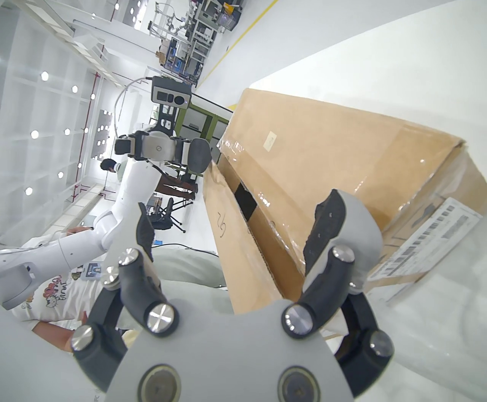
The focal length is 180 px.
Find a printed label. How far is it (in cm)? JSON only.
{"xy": [271, 138], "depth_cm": 21.1}
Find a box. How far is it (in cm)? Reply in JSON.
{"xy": [290, 150], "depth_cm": 17.6}
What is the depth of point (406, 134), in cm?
9.2
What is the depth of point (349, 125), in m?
0.13
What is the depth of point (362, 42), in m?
0.30
